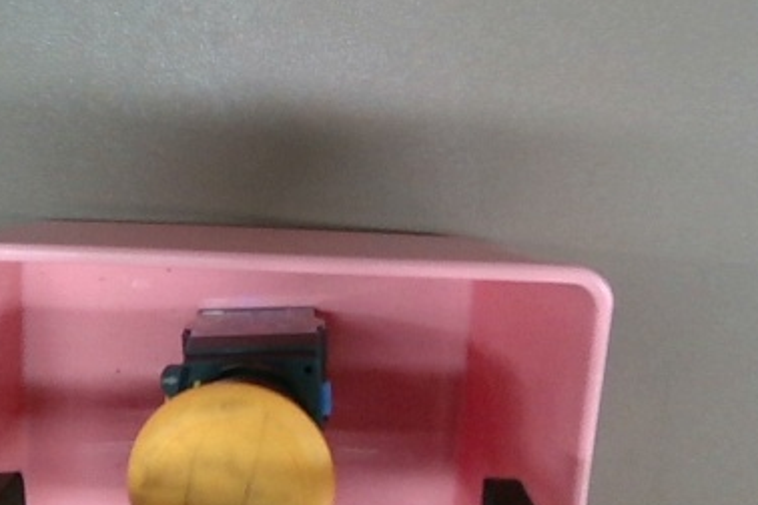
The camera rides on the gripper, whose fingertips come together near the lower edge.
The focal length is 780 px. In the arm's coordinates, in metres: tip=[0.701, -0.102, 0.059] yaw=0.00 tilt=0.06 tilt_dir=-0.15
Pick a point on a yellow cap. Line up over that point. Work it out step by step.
Yellow cap: at (231, 483)
Going straight down, the gripper lands at: (260, 497)
Gap right in the image ≈ -0.005 m
Gap up in the image ≈ 0.015 m
Image right, in the arm's axes = (cos(yaw), sin(yaw)) = (cos(0.00), sin(0.00)) = (1.000, 0.000)
Image up, in the arm's axes = (-sin(yaw), cos(yaw)) = (0.000, 1.000)
Move = gap right · image right + gap up · image up = -0.005 · (1.000, 0.000) + 0.015 · (0.000, 1.000) = (-0.005, 0.015) m
Target = tip + move = (0.701, -0.102) + (-0.005, 0.015) = (0.696, -0.087) m
Length of the move = √((-0.005)² + 0.015²) = 0.016 m
Lined up before moving (within 0.02 m)? 0.016 < 0.02, so yes
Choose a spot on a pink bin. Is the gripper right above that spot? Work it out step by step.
Pink bin: at (239, 255)
Going straight down, the gripper lands at: (260, 497)
Gap right in the image ≈ -0.003 m
Gap up in the image ≈ 0.053 m
Image right, in the arm's axes = (cos(yaw), sin(yaw)) = (cos(0.00), sin(0.00)) = (1.000, 0.000)
Image up, in the arm's axes = (-sin(yaw), cos(yaw)) = (0.000, 1.000)
Move = gap right · image right + gap up · image up = -0.003 · (1.000, 0.000) + 0.053 · (0.000, 1.000) = (-0.003, 0.053) m
Target = tip + move = (0.701, -0.102) + (-0.003, 0.053) = (0.698, -0.049) m
Length of the move = √((-0.003)² + 0.053²) = 0.053 m
Lined up (within 0.02 m)? 0.053 ≥ 0.02, so no
